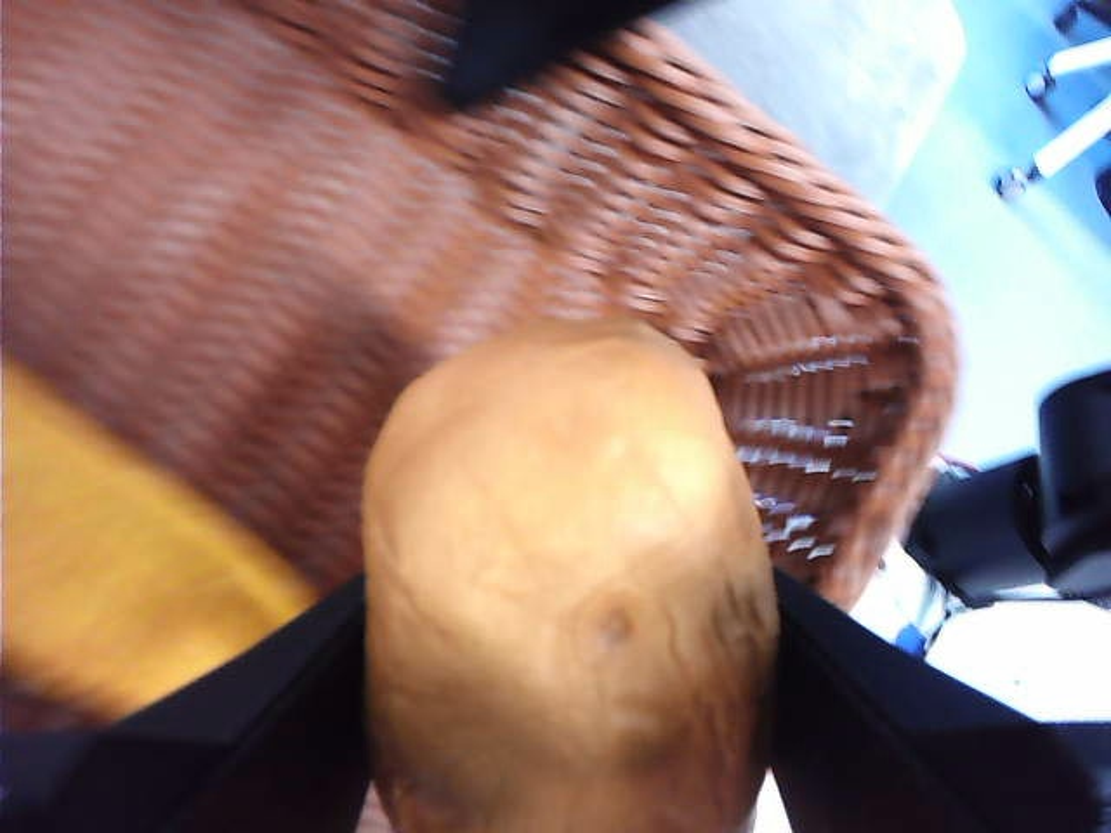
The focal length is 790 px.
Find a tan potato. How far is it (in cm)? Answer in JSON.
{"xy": [573, 625], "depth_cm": 8.6}
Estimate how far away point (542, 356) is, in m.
0.099
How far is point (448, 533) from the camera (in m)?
0.088
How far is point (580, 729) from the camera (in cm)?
8.6
